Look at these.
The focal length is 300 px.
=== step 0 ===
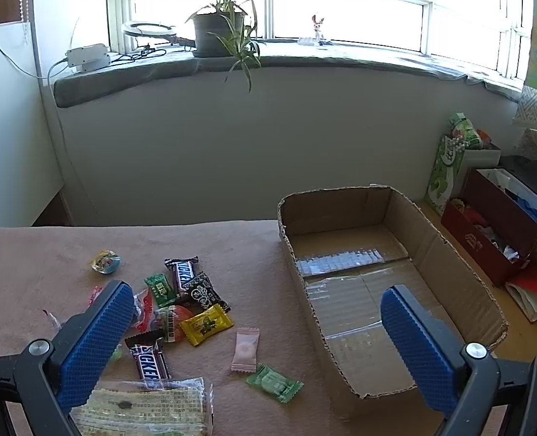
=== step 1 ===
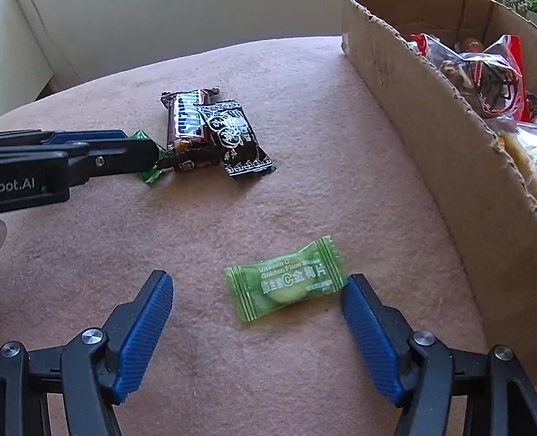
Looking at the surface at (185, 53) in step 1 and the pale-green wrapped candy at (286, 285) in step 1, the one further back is the surface at (185, 53) in step 1.
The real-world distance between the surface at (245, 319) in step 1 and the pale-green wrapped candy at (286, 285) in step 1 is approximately 2.2cm.
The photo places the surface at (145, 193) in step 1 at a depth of 16.1cm.
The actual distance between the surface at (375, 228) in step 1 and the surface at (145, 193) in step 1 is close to 12.4cm.
